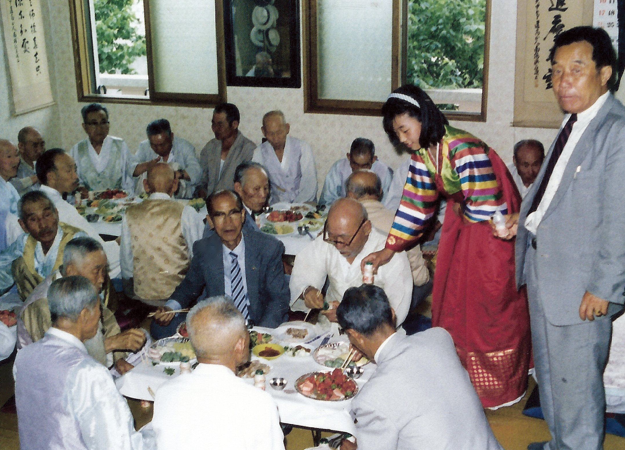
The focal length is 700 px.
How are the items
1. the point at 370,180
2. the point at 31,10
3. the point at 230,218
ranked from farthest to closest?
the point at 31,10 > the point at 370,180 > the point at 230,218

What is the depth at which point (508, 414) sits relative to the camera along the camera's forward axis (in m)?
4.29

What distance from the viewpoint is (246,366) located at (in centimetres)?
325

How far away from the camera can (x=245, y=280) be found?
4.30m

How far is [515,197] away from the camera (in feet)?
13.5

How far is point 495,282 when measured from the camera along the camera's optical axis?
13.4 feet

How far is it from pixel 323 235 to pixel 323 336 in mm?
907

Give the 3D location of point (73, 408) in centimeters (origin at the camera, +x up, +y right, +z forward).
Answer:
(-74, -97, 283)

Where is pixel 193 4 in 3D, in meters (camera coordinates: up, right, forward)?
(2.51, -1.36, 8.09)

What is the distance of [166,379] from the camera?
10.4 feet

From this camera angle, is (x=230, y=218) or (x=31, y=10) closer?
(x=230, y=218)

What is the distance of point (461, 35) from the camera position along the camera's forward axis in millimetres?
7198

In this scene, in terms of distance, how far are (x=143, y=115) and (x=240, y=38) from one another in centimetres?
164

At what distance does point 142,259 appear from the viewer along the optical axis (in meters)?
4.86

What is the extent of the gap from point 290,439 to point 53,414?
160cm

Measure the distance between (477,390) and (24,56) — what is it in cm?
652

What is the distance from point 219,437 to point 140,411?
85.2 inches

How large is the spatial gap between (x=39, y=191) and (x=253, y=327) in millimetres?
1643

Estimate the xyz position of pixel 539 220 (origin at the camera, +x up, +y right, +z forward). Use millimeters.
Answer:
(21, 1063, 3302)

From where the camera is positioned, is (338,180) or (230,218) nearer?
(230,218)

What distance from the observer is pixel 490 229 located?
401 centimetres

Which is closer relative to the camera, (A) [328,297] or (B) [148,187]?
(A) [328,297]

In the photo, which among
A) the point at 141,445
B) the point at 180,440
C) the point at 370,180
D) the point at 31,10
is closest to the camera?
the point at 180,440
